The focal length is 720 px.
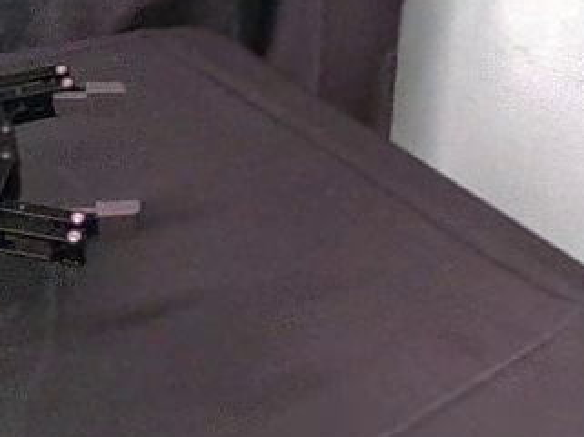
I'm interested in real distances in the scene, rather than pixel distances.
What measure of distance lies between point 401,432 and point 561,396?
0.297ft

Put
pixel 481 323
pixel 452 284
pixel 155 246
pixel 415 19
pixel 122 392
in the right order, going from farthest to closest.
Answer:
pixel 415 19 → pixel 155 246 → pixel 452 284 → pixel 481 323 → pixel 122 392

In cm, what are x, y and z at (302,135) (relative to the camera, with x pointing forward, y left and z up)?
(61.2, -1.1, 6.9)

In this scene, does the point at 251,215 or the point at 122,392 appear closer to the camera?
the point at 122,392

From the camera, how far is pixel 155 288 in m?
0.444

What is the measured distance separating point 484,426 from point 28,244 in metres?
0.229

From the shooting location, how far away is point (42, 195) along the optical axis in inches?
21.00

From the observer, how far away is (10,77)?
372 millimetres

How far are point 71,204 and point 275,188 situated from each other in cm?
14.2

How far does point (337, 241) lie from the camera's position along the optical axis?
1.583 feet

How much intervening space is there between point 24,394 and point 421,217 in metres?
0.276

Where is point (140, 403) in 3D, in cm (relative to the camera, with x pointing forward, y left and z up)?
(36.7, 7.5, -9.3)

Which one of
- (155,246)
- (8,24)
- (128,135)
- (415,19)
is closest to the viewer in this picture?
(155,246)

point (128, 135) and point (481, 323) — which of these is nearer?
point (481, 323)

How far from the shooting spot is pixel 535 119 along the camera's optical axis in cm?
79.6

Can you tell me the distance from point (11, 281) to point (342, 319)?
0.200m

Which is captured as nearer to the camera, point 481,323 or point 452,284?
point 481,323

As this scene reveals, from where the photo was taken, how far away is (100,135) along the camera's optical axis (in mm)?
609

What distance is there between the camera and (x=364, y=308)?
1.395 feet

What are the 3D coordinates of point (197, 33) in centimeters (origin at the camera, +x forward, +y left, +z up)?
(80.5, 9.9, 19.7)

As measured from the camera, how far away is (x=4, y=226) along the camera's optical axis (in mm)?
320

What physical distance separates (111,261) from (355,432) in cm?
20.3

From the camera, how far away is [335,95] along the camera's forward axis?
2.830 feet
